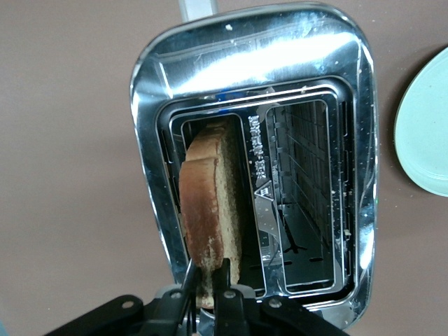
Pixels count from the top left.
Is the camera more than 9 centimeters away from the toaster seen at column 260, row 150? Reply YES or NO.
YES.
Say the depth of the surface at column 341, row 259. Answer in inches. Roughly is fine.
8 inches.
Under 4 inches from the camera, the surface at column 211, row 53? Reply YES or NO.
NO.
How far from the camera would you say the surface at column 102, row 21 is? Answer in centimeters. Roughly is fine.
31 centimeters.
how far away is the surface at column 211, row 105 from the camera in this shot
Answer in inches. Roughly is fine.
6 inches.
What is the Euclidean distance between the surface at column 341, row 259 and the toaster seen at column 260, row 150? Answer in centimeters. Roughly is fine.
10 centimeters.
